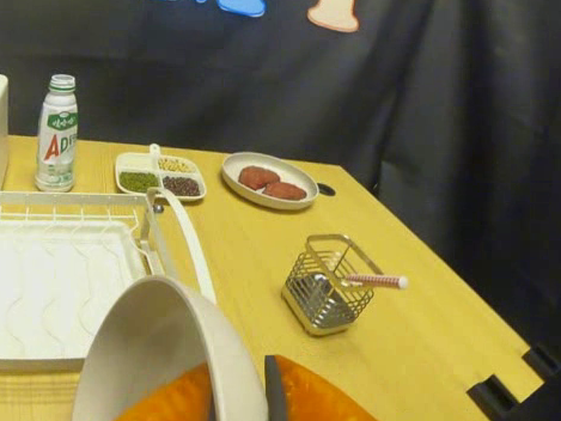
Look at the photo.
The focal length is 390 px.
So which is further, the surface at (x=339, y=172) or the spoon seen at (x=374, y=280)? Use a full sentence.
In terms of distance to the camera, between the surface at (x=339, y=172) and the spoon seen at (x=374, y=280) the larger belongs to the surface at (x=339, y=172).
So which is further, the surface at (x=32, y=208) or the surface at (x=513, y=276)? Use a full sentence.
In terms of distance to the camera, between the surface at (x=32, y=208) and the surface at (x=513, y=276) the larger belongs to the surface at (x=513, y=276).
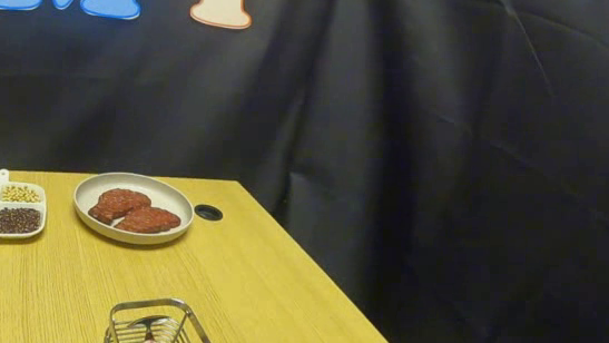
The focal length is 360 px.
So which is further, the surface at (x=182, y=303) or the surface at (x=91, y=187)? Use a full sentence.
In terms of distance to the camera, between the surface at (x=182, y=303) and the surface at (x=91, y=187) the larger belongs to the surface at (x=91, y=187).
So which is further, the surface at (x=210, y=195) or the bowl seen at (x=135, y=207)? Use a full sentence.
In terms of distance to the camera, between the surface at (x=210, y=195) and the bowl seen at (x=135, y=207) the larger belongs to the surface at (x=210, y=195).
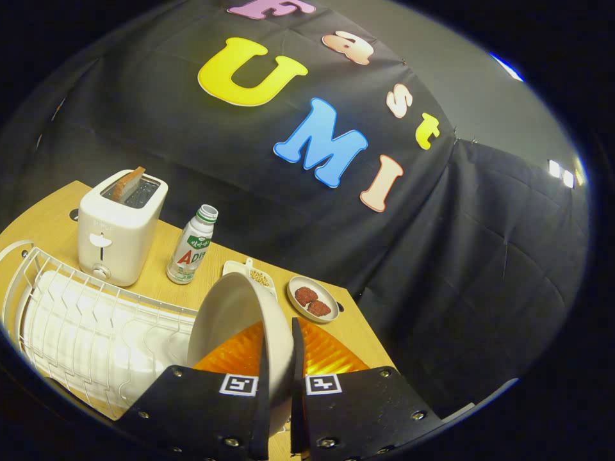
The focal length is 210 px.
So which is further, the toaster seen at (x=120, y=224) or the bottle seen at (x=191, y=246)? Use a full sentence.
In terms of distance to the camera, between the toaster seen at (x=120, y=224) and the bottle seen at (x=191, y=246) the larger belongs to the bottle.
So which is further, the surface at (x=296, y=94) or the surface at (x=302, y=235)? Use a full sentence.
In terms of distance to the camera, between the surface at (x=296, y=94) and the surface at (x=302, y=235) the larger belongs to the surface at (x=302, y=235).
